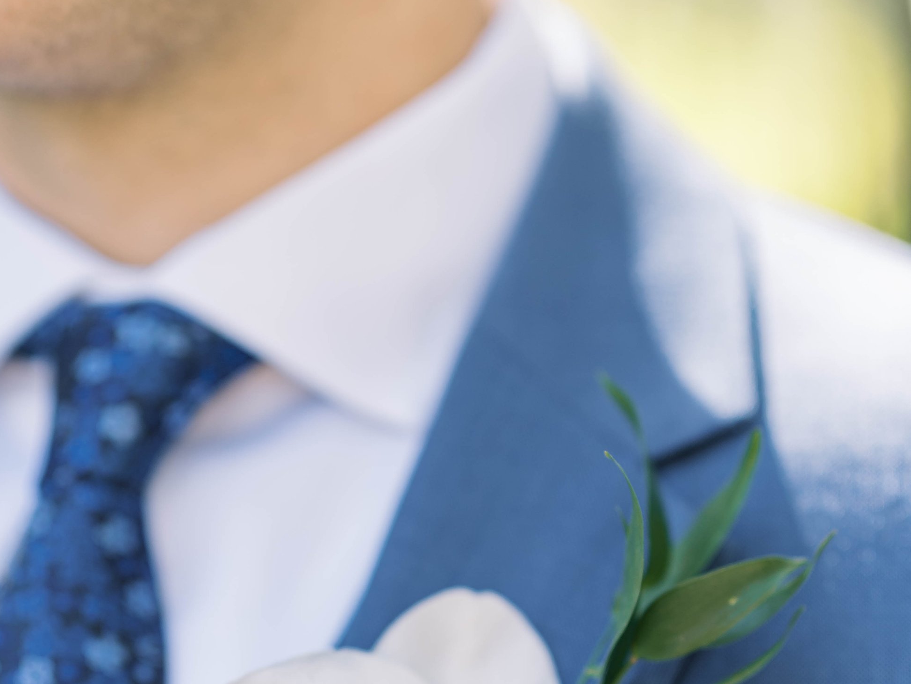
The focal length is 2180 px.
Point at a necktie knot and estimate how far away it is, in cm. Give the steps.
Position in the image: (126, 382)
Edges: (56, 420), (216, 333)
Size in pixels = √((216 - 56)² + (420 - 333)²) = 182 px
Physical size ≈ 3.9 cm
Distance from the camera = focal length × physical size / size in pixels = 2180 × 3.9 / 182 = 46.7 cm
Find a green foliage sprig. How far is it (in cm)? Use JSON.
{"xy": [691, 584], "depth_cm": 38.0}
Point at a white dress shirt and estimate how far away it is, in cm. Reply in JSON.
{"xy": [214, 499], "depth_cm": 46.5}
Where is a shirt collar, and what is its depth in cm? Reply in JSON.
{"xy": [284, 252], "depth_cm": 46.6}
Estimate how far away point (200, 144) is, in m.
0.483
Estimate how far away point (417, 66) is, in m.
0.495
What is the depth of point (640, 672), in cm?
39.8
